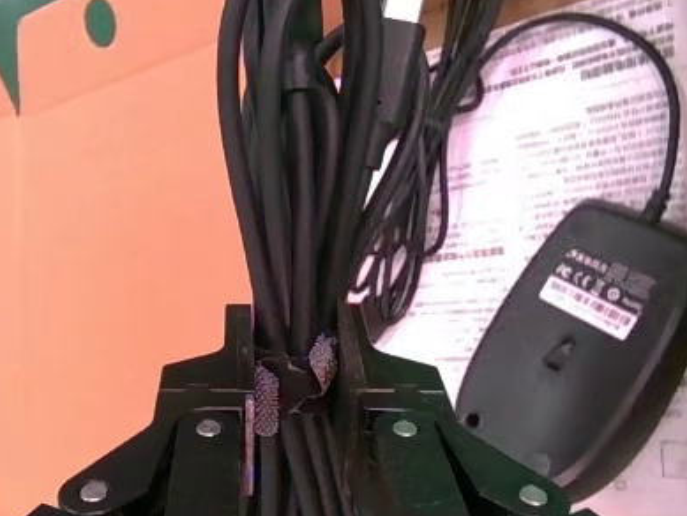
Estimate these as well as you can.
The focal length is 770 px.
**Question:** Point to the mouse, then give the depth in centimetres. Not visible? Then just say 'null'.
**Answer:** 590,343, 24.1 cm

**Question:** Estimate the distance from the camera to the spot at pixel 297,235.
**Answer:** approximately 15.3 cm

**Question:** Where in the image do you see a white leaflet, and how far from the camera (in centimetres)? Not visible? Then just say 'null'.
**Answer:** 578,129, 26.6 cm

